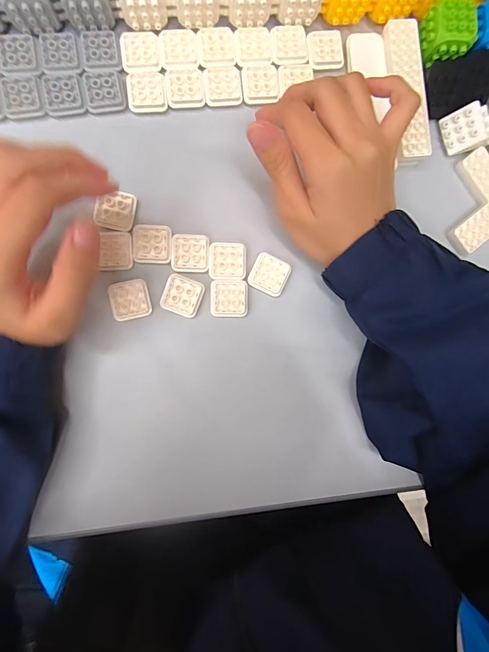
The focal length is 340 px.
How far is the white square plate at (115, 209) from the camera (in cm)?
24.6
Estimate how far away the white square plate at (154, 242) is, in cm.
24.7
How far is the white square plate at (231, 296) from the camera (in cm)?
25.4
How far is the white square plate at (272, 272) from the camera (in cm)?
26.0
